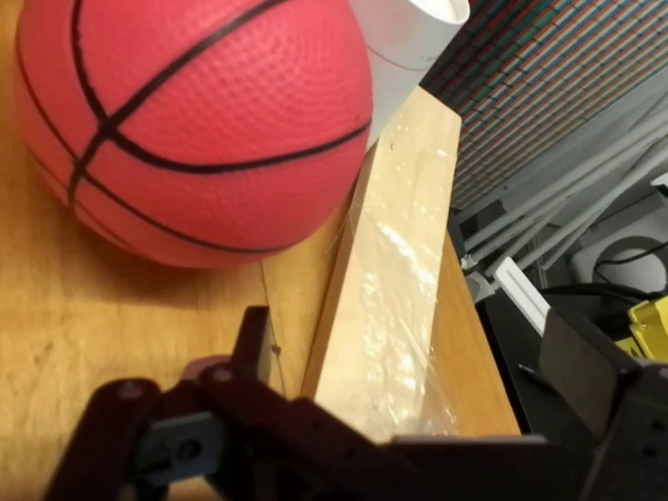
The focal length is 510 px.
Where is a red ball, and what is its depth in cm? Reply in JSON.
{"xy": [194, 99], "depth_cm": 13.0}
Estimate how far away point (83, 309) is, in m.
0.186
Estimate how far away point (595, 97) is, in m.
1.265
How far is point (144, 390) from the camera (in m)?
0.107
